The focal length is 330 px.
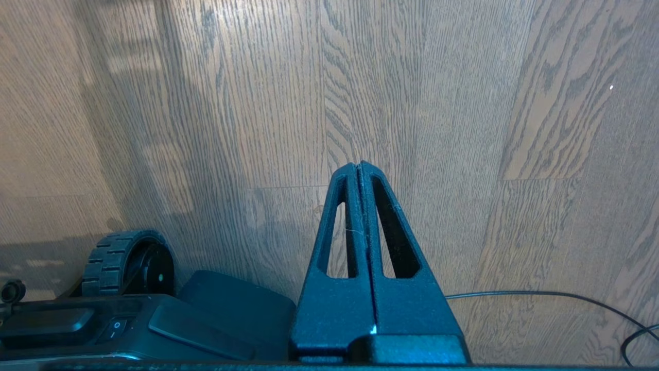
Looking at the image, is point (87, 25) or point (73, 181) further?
point (73, 181)

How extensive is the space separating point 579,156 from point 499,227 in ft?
0.487

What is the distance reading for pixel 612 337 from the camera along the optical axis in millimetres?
646

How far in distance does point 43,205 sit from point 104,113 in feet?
0.680

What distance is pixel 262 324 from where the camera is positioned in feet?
1.596

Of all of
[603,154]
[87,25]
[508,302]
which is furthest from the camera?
[508,302]

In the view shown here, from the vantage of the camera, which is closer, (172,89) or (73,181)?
(172,89)

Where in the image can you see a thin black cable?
[567, 294]

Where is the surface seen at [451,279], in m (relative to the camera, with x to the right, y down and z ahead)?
(0.208, 0.156, 0.570)

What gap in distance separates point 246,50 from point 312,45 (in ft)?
0.274

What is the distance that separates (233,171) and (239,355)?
0.246m

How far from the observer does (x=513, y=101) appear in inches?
16.96

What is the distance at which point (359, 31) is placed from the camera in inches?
15.63

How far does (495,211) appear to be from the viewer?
506mm

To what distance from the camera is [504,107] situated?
1.424 ft

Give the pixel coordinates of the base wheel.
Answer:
[128,260]

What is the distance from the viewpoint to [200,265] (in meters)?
0.573

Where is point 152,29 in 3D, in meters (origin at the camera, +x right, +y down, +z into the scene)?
(-0.218, -0.196, 0.400)

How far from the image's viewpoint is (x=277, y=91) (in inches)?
17.09
